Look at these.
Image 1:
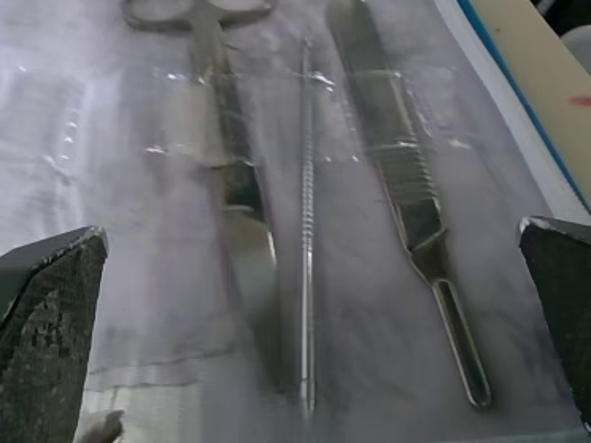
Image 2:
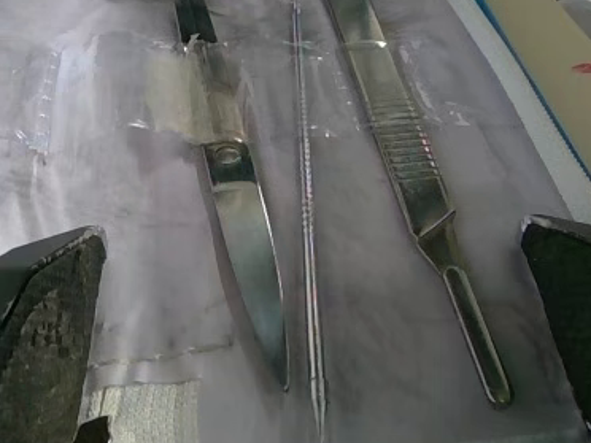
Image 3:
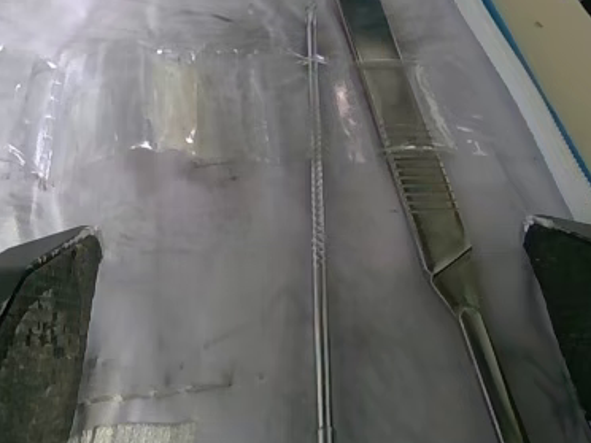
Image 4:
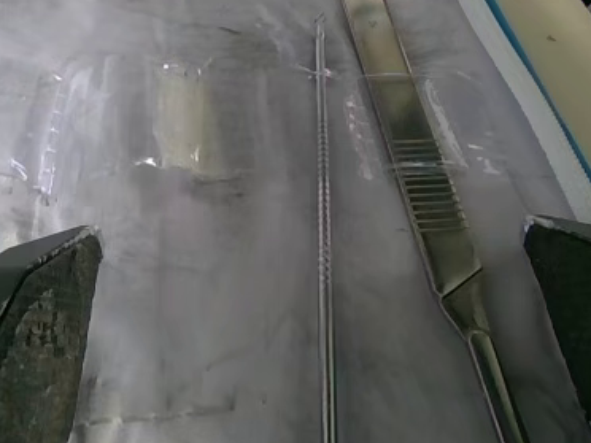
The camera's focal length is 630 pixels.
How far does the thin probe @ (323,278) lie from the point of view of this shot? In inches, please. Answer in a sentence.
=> The z-distance from the camera to the thin probe @ (323,278) is 4.0 in.
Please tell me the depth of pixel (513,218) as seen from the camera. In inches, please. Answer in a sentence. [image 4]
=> Seen from the camera, pixel (513,218) lies at a depth of 4.3 in.
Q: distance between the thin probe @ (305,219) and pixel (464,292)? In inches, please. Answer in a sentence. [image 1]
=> The estimated distance from pixel (464,292) to the thin probe @ (305,219) is 1.2 in.
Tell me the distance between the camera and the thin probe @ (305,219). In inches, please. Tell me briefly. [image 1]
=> The camera depth at the thin probe @ (305,219) is 4.7 in.
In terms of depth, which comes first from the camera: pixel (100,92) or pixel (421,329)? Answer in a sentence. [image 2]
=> Pixel (100,92) and pixel (421,329) differ in depth, and the closer of them is pixel (421,329).
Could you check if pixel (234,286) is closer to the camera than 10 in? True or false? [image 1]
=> True
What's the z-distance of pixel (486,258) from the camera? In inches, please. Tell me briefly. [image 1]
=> The photo places pixel (486,258) at a depth of 4.5 in.
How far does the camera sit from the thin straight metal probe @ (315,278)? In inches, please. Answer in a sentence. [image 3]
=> The z-distance from the camera to the thin straight metal probe @ (315,278) is 4.0 in.
